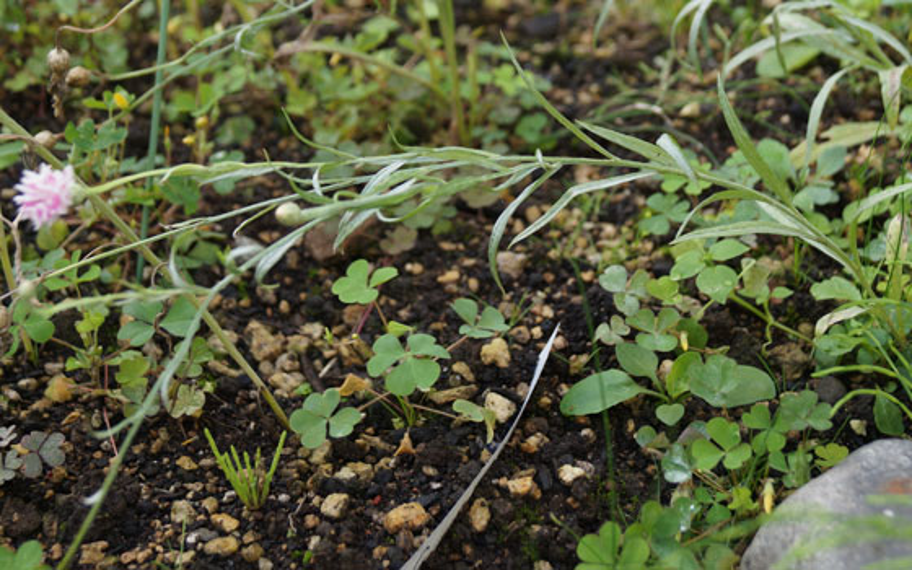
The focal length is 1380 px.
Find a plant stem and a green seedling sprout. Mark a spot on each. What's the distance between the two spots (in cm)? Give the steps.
Plant stem: at (767, 318), depth ≈ 70.0 cm
Green seedling sprout: at (246, 473), depth ≈ 63.9 cm
Gap across the image ≈ 26.5 cm
Depth gap = 70.0 - 63.9 = 6.1 cm
Total distance = √(gap across the image² + depth gap²) = √(26.5² + 6.1²) = 27.2 cm
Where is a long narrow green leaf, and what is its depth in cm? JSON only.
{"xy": [574, 196], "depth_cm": 62.3}
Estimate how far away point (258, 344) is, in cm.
73.7
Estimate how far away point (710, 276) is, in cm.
69.7
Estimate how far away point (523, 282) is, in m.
0.77
